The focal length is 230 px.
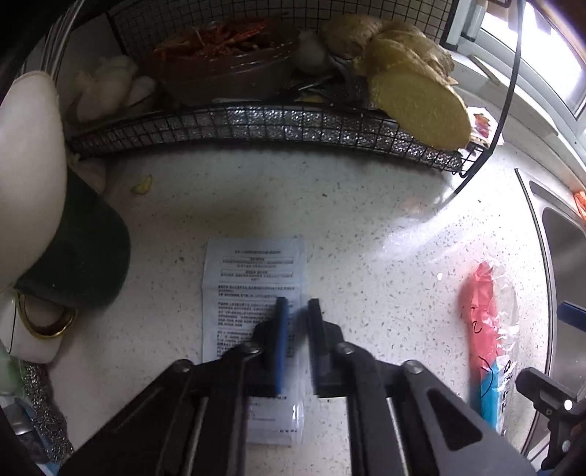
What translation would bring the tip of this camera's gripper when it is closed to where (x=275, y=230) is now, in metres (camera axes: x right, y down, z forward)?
(-0.012, -0.045, 0.005)

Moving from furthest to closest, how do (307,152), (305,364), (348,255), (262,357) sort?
(307,152), (348,255), (305,364), (262,357)

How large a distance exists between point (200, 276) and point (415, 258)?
13.6cm

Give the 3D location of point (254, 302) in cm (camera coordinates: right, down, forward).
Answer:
(-2.4, 3.1, 12.0)

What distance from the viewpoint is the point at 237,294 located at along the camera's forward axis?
0.399 ft

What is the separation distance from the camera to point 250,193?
0.475ft

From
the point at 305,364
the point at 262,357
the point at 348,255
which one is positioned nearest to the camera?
the point at 262,357

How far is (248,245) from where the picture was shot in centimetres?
13.2

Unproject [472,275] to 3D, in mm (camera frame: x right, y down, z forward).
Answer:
(131, 22, 126)

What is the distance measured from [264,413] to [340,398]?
0.043 meters

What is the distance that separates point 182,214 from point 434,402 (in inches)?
6.75

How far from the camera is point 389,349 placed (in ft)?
0.362

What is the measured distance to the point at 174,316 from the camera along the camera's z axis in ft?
0.380

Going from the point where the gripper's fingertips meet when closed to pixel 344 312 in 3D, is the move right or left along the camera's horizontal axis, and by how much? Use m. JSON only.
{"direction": "right", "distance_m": 0.027}

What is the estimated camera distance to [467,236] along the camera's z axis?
13.7 cm

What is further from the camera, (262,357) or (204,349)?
(204,349)

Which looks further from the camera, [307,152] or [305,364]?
[307,152]

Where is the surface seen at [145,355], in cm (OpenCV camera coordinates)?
(-9.7, 7.0, 10.5)

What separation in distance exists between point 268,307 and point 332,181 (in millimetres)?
94

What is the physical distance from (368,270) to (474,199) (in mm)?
133

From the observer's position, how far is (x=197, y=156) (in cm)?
15.8

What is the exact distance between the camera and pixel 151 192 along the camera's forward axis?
0.146m

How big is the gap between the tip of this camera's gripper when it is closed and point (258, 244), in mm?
43

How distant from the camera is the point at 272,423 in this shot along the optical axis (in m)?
0.093

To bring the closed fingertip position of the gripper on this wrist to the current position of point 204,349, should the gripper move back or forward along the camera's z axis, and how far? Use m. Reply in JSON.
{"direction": "back", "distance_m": 0.021}

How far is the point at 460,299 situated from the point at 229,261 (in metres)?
0.157

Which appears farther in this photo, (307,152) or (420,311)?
(307,152)
